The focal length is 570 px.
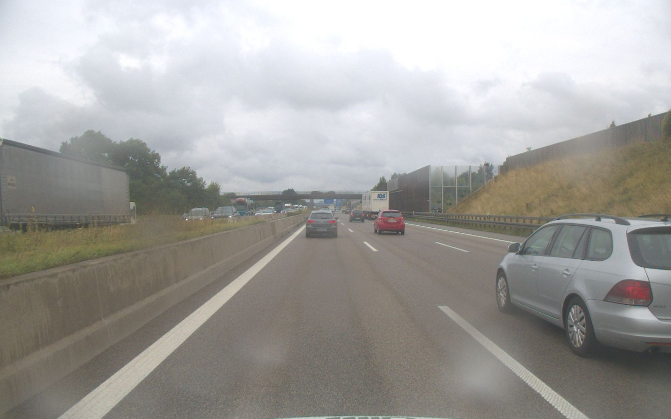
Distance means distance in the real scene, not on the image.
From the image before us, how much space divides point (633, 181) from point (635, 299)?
36.4 m

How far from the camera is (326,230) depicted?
2889 centimetres

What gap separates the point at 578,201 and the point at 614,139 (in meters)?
11.0

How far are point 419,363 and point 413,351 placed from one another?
47cm

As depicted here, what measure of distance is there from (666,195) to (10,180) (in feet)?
103

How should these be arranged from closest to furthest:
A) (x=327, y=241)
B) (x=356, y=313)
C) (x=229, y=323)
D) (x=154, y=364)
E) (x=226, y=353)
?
(x=154, y=364), (x=226, y=353), (x=229, y=323), (x=356, y=313), (x=327, y=241)

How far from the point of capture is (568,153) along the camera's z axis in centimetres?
5849

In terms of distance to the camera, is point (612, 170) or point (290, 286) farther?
point (612, 170)

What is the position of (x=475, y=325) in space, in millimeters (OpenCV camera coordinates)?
(1890, 1487, 7644)

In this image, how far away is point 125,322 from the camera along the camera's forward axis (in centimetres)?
666

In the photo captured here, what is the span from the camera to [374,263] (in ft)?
53.3

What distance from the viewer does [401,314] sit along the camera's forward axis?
8.30 metres

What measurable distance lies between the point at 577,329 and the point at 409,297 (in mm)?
3909

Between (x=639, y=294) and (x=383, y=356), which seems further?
(x=383, y=356)

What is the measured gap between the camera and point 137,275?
7487 mm

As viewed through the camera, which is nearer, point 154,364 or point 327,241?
point 154,364

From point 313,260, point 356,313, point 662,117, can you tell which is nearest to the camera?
point 356,313

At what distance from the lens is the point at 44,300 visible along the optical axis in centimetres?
503

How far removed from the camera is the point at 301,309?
8714 millimetres

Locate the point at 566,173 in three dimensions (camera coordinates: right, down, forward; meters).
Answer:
(21.51, -3.19, 52.56)

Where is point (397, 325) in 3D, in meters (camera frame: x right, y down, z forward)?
(0.82, 1.47, 7.52)

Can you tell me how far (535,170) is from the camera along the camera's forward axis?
63260mm

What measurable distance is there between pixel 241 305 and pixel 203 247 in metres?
2.85
